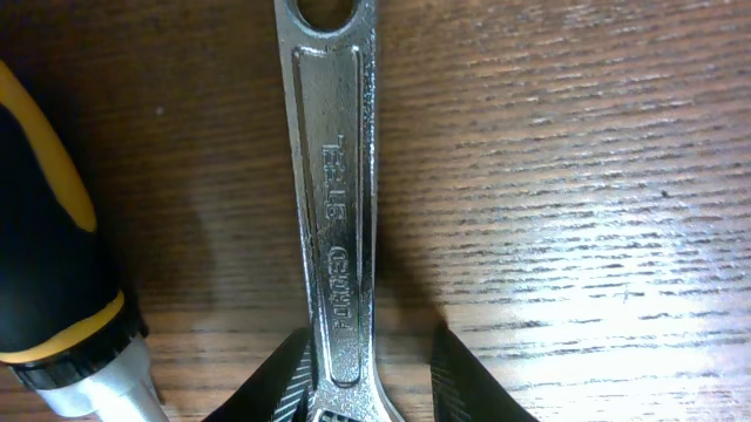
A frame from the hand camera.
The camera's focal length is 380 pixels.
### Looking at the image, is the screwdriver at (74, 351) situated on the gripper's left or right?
The answer is left.

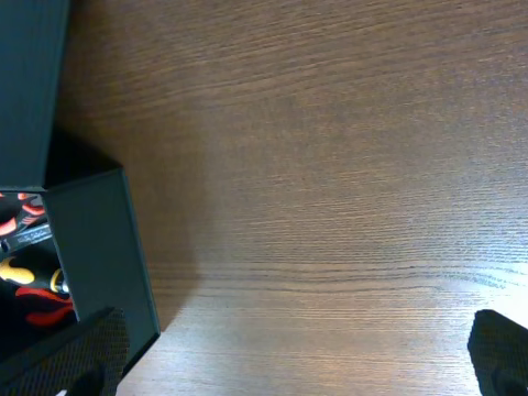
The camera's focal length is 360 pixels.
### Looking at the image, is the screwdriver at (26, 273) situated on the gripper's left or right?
The answer is left.

